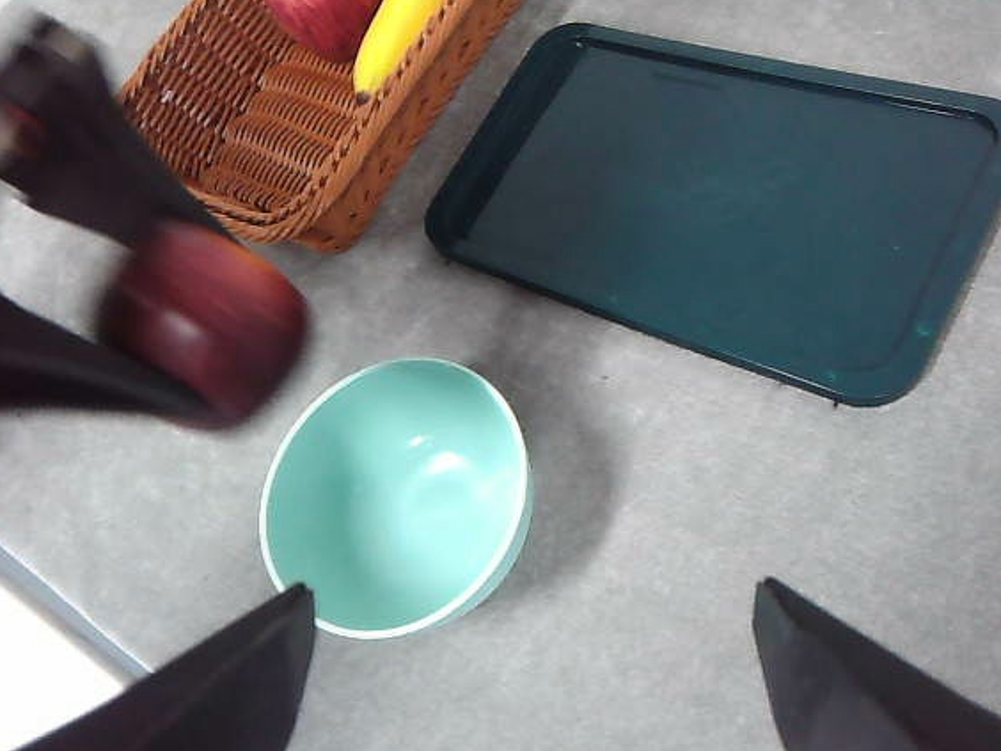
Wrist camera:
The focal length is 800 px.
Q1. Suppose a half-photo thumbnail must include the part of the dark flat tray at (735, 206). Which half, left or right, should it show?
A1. Right

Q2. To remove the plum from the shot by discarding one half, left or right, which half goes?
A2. Left

